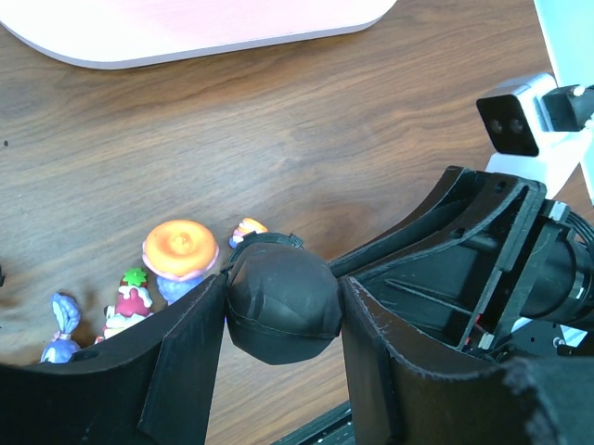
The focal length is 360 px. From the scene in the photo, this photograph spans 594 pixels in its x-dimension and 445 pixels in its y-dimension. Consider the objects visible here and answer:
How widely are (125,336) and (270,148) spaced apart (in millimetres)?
292

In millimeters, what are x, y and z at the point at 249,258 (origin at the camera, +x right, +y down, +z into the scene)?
(-20, 12, 136)

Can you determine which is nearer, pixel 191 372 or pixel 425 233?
pixel 191 372

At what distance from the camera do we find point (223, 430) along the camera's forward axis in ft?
1.10

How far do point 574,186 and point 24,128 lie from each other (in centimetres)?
63.6

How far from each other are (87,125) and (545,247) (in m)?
0.35

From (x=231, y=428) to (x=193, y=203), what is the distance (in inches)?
8.46

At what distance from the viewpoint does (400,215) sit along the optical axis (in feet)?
1.32

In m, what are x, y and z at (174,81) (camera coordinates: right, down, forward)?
(-0.118, -0.133, 0.332)

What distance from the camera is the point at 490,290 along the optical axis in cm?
19.1

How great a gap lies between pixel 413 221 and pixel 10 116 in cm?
32.6

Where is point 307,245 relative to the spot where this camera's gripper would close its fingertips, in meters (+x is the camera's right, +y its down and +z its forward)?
(0.013, -0.004, 0.219)

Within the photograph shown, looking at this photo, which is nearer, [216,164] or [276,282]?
[276,282]

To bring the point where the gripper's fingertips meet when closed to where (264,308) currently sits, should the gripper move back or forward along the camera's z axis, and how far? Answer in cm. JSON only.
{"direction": "back", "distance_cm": 2.6}

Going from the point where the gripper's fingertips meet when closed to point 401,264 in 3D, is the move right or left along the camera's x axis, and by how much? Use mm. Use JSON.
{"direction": "right", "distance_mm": 63}

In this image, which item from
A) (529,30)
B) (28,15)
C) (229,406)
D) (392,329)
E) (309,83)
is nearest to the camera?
(392,329)

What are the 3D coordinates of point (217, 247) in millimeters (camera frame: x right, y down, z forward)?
(-74, 20, 316)

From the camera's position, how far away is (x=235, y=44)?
325 mm

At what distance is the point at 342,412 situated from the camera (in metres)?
0.37

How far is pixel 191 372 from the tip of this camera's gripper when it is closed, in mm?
60

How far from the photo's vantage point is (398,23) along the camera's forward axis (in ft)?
1.34

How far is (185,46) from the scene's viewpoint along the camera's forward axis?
12.13 inches

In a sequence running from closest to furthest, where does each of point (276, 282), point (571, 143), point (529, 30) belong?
point (276, 282)
point (571, 143)
point (529, 30)

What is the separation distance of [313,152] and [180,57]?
150 millimetres

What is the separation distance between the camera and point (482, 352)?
0.20 meters

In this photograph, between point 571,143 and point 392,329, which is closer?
point 392,329

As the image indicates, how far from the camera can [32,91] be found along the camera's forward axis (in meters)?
0.30
